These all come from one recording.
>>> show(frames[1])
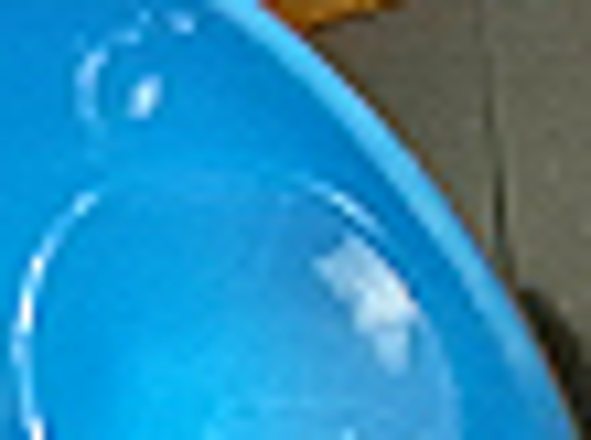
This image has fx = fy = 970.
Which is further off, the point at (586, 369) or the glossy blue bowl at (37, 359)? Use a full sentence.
Out of the point at (586, 369) and the glossy blue bowl at (37, 359), the one further from the camera is the point at (586, 369).
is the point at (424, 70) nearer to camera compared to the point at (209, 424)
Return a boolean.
false
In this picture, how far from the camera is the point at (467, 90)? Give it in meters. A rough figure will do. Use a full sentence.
In this image, the depth of the point at (467, 90) is roughly 0.53m.
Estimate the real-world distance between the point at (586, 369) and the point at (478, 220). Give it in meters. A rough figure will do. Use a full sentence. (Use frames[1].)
The straight-line distance between the point at (586, 369) and the point at (478, 220) is 0.11m.
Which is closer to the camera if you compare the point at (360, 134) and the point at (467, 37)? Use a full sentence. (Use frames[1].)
Between the point at (360, 134) and the point at (467, 37), the one closer to the camera is the point at (360, 134).
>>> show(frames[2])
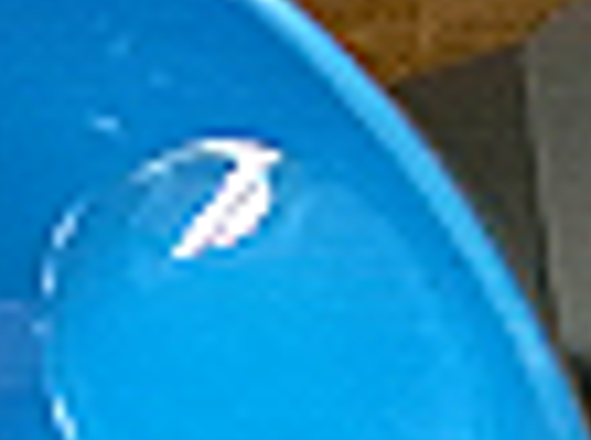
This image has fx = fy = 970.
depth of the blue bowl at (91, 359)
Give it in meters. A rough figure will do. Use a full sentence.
The blue bowl at (91, 359) lies at roughly 0.20m from the camera.
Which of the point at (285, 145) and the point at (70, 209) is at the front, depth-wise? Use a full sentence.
Of the point at (285, 145) and the point at (70, 209), nearest the camera position is the point at (285, 145).
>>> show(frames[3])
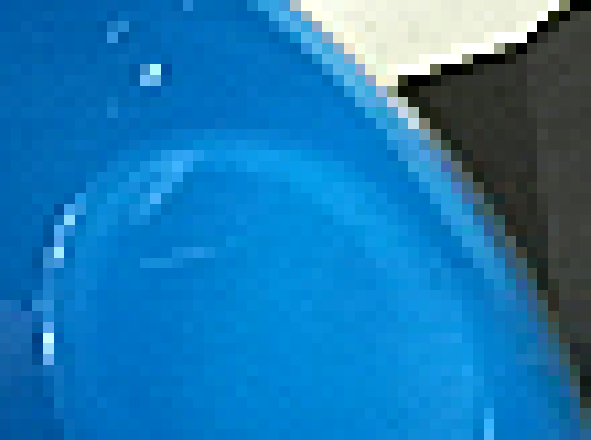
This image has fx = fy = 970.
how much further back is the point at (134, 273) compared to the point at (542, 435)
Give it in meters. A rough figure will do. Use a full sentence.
Measured from the camera, the point at (134, 273) sits behind the point at (542, 435) by 0.08m.
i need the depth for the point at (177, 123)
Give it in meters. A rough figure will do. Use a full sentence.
The point at (177, 123) appears at a camera distance of 0.17m.
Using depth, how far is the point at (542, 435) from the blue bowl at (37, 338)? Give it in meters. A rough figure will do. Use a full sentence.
The 3D distance between the point at (542, 435) and the blue bowl at (37, 338) comes to 0.12m.
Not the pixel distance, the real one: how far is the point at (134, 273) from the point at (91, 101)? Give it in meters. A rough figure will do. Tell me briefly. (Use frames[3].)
Straight-line distance, the point at (134, 273) to the point at (91, 101): 0.03m.
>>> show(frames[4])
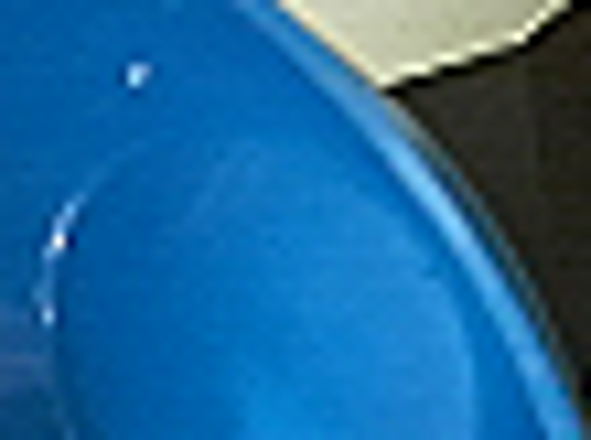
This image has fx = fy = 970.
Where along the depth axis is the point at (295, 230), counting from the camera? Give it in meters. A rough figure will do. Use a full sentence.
Looking through the camera, the point at (295, 230) is about 0.17m away.
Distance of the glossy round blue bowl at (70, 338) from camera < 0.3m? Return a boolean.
true
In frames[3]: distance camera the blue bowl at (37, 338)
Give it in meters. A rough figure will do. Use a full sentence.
The blue bowl at (37, 338) appears at a camera distance of 0.20m.
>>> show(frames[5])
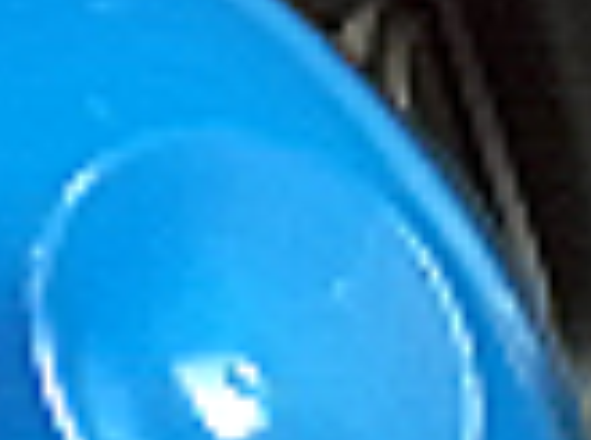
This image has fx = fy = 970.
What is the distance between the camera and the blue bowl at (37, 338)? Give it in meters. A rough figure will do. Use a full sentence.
The distance between the lens and the blue bowl at (37, 338) is 0.20m.
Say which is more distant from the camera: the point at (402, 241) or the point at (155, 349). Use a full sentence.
In this photo, of the point at (402, 241) and the point at (155, 349), the more distant one is the point at (155, 349).
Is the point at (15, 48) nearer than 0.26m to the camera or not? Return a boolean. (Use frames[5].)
true
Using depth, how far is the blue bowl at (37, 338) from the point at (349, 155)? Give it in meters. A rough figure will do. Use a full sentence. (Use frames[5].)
The blue bowl at (37, 338) and the point at (349, 155) are 0.09m apart.
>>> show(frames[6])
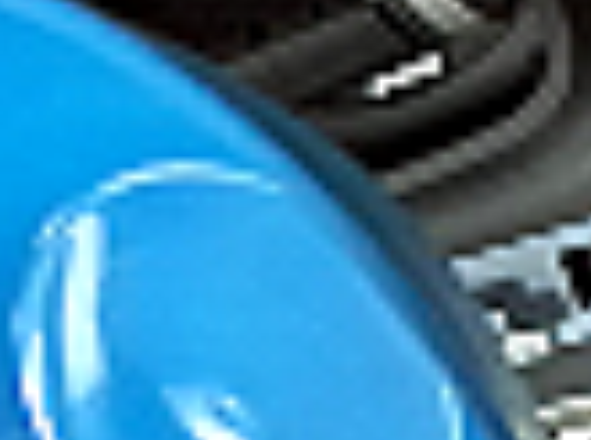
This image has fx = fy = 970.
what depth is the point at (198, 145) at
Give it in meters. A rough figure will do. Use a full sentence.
The point at (198, 145) has a depth from the camera of 0.17m.
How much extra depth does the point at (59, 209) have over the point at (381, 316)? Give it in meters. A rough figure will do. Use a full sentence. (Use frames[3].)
Compared with the point at (381, 316), the point at (59, 209) is farther from the lens by 0.03m.
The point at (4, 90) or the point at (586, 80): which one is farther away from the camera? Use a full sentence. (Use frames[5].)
For the point at (4, 90) versus the point at (586, 80), the deeper object is the point at (586, 80).
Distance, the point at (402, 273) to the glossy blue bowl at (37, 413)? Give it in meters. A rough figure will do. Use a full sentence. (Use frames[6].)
distance from the point at (402, 273) to the glossy blue bowl at (37, 413) is roughly 0.13m
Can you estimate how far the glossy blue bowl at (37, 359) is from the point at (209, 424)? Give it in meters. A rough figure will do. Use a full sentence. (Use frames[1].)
The straight-line distance between the point at (209, 424) and the glossy blue bowl at (37, 359) is 0.04m.
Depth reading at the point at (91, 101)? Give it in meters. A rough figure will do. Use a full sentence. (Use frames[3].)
From where the picture was taken, the point at (91, 101) is about 0.17m away.
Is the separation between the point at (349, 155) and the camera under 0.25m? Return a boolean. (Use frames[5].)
true
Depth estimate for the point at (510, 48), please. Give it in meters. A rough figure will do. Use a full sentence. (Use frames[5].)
The picture puts the point at (510, 48) at a depth of 0.40m.
